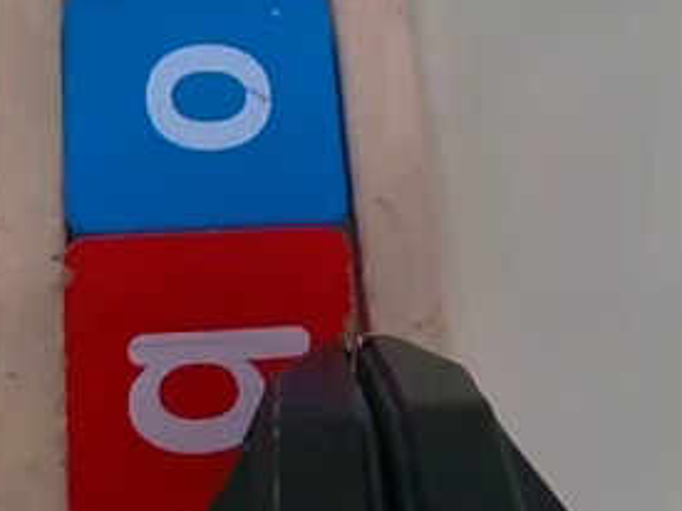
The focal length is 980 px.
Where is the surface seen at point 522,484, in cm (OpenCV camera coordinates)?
(1.3, 1.7, 7.0)

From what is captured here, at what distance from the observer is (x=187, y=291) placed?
0.349 feet

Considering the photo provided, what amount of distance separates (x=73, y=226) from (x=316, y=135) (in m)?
0.030

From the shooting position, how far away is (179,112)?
0.384ft

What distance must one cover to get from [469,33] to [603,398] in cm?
5.1

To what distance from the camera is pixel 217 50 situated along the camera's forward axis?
120mm

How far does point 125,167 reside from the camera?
114 mm

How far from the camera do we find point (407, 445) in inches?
2.82

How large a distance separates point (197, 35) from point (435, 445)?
0.068 m

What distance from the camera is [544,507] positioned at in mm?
69

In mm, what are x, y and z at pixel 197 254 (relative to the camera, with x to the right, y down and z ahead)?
(-16, 0, 108)

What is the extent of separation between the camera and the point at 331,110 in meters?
0.119

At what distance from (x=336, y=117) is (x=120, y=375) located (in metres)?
0.040

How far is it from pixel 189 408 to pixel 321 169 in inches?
1.28

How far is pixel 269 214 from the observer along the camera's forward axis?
0.113m

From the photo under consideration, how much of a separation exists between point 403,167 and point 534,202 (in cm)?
1.9

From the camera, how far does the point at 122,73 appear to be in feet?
0.386

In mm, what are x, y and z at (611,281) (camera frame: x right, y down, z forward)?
(34, 3, 125)
